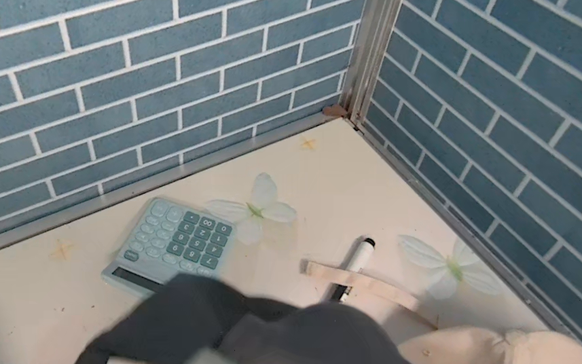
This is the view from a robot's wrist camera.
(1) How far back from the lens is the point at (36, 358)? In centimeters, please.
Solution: It's about 46.5 centimeters away.
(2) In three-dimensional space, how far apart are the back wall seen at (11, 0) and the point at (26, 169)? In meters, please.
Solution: approx 0.212 meters
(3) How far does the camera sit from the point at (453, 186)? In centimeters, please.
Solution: Maybe 74.9 centimeters.
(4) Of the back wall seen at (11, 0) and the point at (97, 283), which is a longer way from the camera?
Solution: That would be the point at (97, 283).
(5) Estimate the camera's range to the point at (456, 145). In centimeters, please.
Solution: The point at (456, 145) sits about 71.9 centimeters away.
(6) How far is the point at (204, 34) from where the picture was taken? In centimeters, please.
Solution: Estimated at 54.1 centimeters.
